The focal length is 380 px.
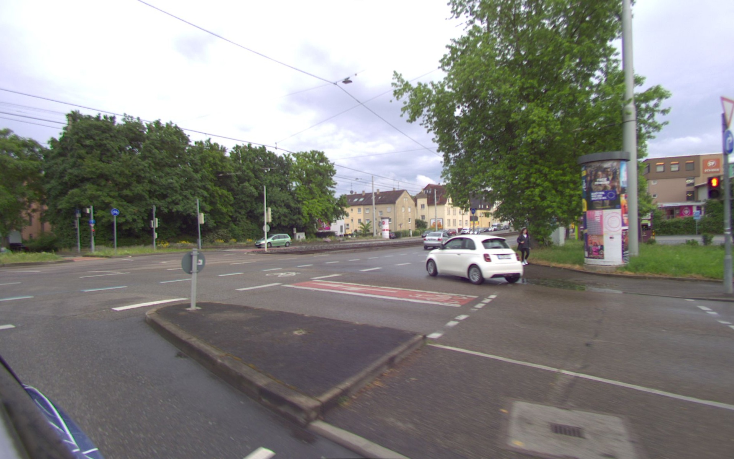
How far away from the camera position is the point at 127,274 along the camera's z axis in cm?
1416

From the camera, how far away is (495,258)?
11.1 meters

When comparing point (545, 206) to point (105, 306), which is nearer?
point (105, 306)

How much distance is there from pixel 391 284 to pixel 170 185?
33.7 m

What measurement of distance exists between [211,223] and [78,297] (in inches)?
1391

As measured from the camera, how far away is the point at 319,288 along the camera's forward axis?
1049cm

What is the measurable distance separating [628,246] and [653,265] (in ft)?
3.01

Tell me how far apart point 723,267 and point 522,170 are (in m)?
8.49

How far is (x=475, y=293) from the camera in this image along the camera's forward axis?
9864mm

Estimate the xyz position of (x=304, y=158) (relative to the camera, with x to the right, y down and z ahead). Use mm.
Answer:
(-8436, -10040, 56862)

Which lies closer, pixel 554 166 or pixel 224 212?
pixel 554 166

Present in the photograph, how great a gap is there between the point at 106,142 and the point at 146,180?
475 centimetres

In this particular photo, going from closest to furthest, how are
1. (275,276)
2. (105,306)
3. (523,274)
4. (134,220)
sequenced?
1. (105,306)
2. (523,274)
3. (275,276)
4. (134,220)

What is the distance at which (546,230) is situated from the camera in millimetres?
18462

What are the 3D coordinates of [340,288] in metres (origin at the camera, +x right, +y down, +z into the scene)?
(-0.57, 1.61, 10.56)

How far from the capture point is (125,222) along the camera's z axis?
33.9 m

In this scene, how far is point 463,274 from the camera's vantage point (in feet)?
40.3

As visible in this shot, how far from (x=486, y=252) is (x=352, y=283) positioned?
13.7 feet

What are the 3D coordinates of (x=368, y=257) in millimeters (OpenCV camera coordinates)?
(457, 1779, 23692)

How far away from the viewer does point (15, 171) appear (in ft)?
111

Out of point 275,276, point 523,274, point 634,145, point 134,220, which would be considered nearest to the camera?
point 523,274

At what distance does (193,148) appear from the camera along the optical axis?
44206mm

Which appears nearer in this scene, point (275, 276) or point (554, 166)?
point (275, 276)
